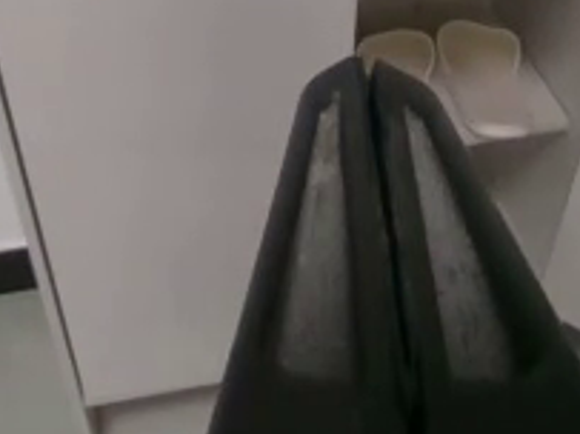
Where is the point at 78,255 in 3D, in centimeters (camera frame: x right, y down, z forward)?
(-17.3, 3.0, 77.5)

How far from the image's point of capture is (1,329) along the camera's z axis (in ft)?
3.985

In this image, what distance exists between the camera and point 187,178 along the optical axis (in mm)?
745

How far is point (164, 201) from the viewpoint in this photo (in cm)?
75.4

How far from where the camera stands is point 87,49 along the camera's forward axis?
0.622 m

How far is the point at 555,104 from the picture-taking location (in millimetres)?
952

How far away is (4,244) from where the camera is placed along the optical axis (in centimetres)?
118.6

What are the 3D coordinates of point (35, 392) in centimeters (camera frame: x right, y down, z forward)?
(-30.8, 21.0, 116.1)

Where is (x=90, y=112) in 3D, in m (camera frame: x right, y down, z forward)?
(-0.142, -0.075, 0.665)

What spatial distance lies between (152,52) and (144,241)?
0.197 meters

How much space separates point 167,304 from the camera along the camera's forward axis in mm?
858

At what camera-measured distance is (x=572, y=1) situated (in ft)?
2.870

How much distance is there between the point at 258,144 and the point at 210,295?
191mm

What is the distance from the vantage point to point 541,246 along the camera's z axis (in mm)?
998
